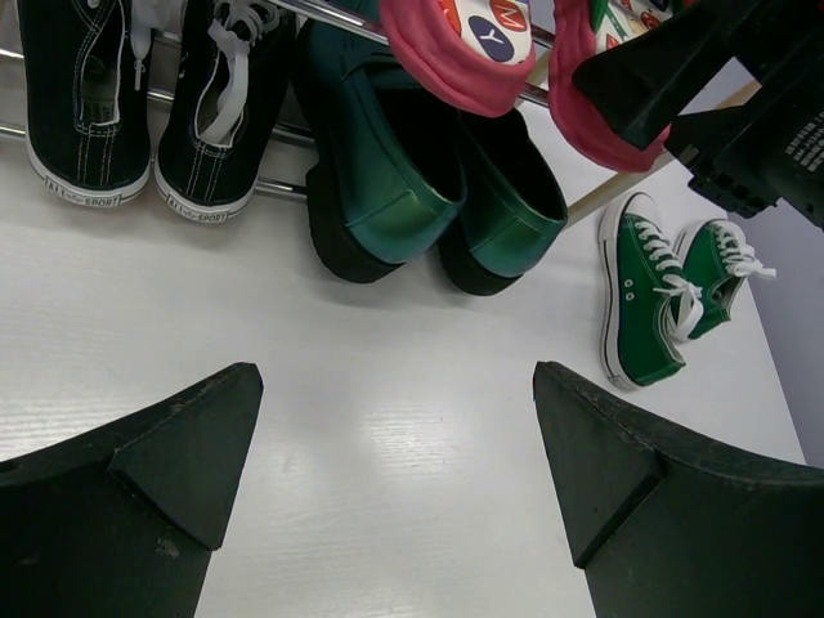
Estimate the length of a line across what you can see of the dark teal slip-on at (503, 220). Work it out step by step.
True size ≈ 14.7 cm
Edges: (491, 293), (522, 120)
Apparent size = √((522 - 491)² + (293 - 120)²) = 176 px
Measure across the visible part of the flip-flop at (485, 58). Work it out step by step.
True size ≈ 7.0 cm
Edges: (398, 58), (534, 58)
Apparent size = 534 - 398 = 136 px
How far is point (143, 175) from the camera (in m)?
0.317
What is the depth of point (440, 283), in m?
0.473
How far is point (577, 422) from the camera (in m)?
0.113
